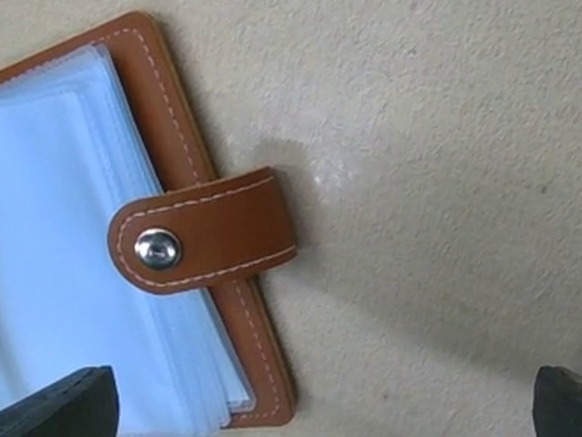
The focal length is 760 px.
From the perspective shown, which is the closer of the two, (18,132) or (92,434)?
(92,434)

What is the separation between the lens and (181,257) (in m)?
0.161

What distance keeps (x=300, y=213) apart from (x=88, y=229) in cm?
5.4

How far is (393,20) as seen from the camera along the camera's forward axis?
15.3 centimetres

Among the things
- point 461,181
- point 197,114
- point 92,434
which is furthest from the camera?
point 197,114

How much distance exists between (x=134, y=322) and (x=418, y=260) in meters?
0.075

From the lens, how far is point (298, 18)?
0.531ft

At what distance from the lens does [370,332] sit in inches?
6.93

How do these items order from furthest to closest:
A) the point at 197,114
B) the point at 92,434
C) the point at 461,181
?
the point at 197,114
the point at 461,181
the point at 92,434

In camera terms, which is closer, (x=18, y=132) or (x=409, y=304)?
(x=409, y=304)

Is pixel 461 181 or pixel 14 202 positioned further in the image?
pixel 14 202

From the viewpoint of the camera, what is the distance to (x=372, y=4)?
0.154 metres

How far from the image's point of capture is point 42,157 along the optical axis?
189 mm

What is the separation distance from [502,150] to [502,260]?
0.92 inches

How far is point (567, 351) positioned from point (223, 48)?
0.326 feet

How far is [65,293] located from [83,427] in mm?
79

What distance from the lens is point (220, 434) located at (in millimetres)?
207

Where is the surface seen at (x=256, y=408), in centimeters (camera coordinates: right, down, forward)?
(-0.8, 4.7, 19.0)

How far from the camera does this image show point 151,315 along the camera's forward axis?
0.625 ft

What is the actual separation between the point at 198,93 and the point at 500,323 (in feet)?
0.279

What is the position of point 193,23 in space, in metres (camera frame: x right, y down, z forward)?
(-0.021, -0.043, 0.173)

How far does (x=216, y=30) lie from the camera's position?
0.562 ft

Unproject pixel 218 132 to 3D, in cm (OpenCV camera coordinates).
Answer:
(-1.7, -2.0, 17.9)
